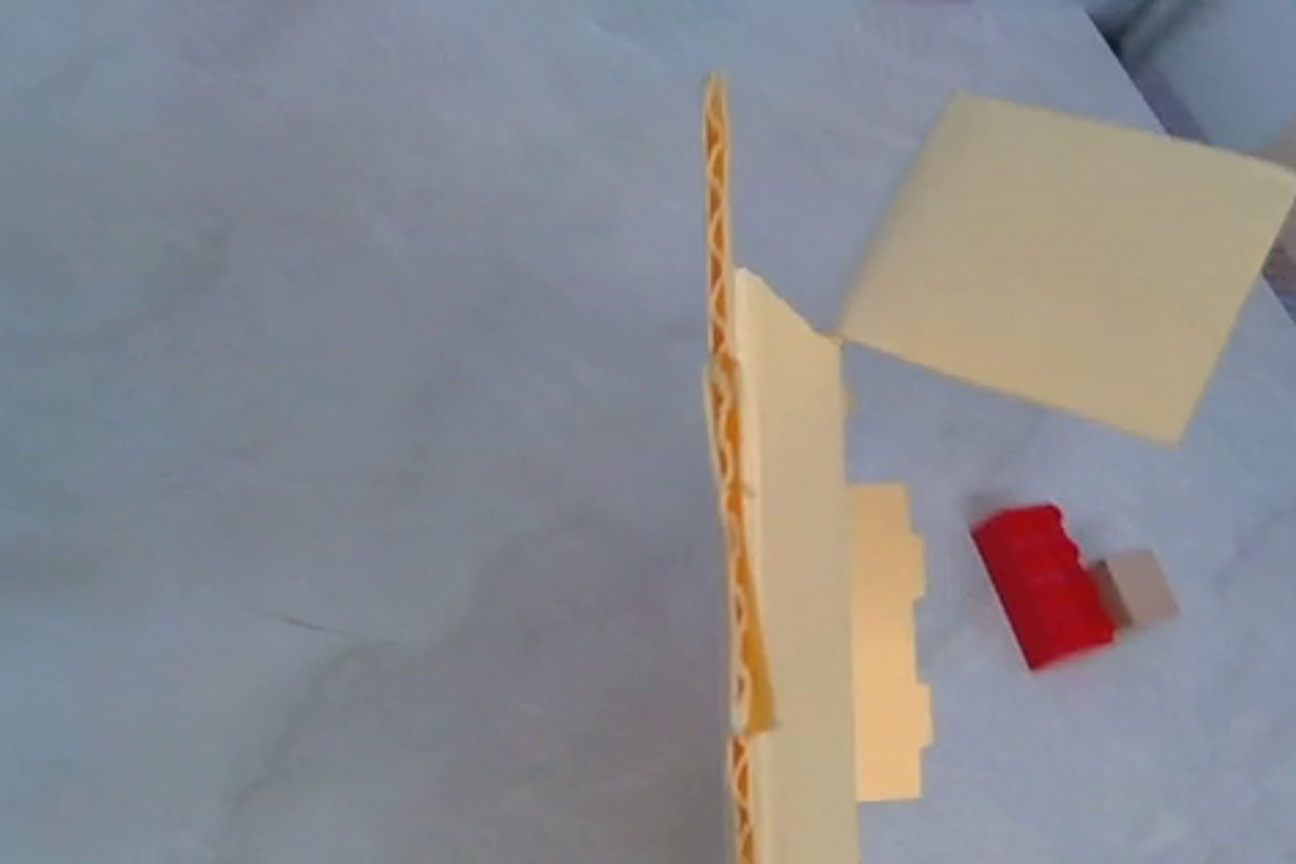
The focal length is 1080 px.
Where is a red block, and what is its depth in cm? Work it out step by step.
Location: (1051, 597)
Edge pixels: (1013, 509), (1075, 655)
Size in the image = √((1075 − 1013)² + (655 − 509)²) = 159 px
True size ≈ 6.2 cm
Distance from the camera = focal length × true size / size in the image = 1080 × 6.2 / 159 = 42.1 cm
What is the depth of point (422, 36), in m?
0.42
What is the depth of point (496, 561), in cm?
34.1
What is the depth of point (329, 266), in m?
0.36
